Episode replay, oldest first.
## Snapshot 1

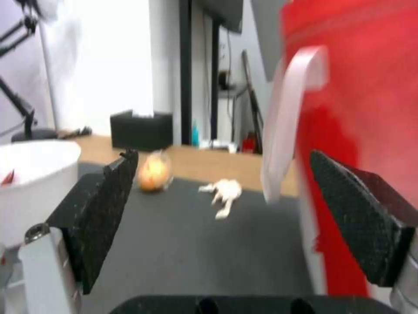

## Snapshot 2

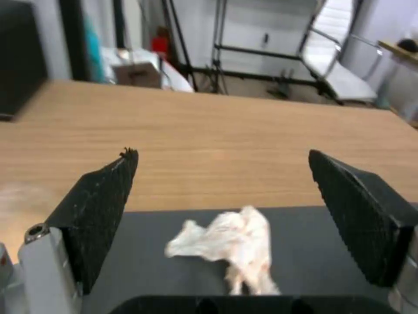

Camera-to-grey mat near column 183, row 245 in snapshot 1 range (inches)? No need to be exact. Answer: roughly 15 inches
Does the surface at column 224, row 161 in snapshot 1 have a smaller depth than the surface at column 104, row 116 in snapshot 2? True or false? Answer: false
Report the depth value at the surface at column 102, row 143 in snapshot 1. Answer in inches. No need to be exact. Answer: roughly 34 inches
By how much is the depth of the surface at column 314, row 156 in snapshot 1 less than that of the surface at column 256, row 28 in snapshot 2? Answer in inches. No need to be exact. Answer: 98 inches
